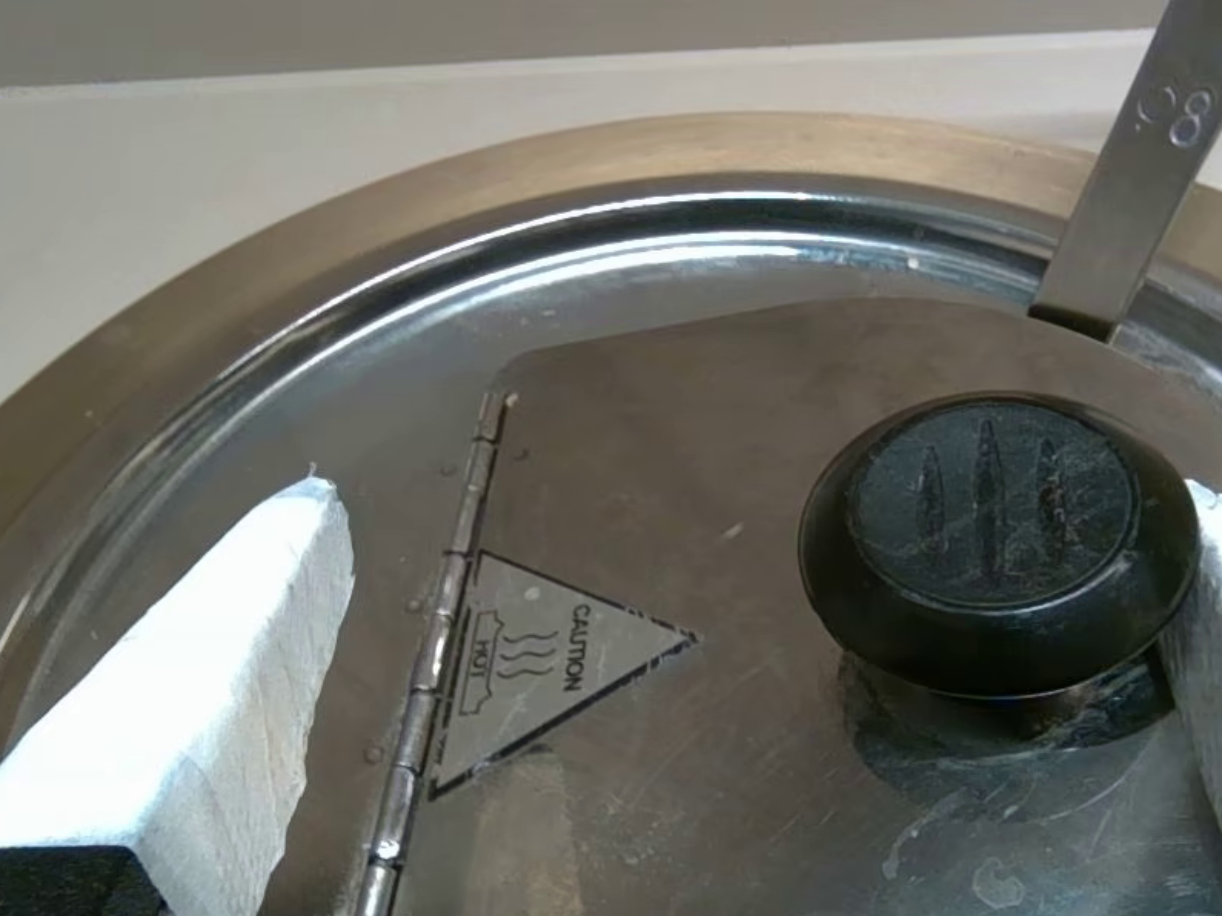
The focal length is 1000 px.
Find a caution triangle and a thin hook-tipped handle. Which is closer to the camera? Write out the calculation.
Caution triangle: pixel (544, 661), depth: about 13.4 cm
Thin hook-tipped handle: pixel (1161, 169), depth: about 15.8 cm
Comparison: 13.4 < 15.8
Closer to the camera: caution triangle
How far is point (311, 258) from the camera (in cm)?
19.8
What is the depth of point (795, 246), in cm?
19.8
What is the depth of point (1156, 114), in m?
0.158
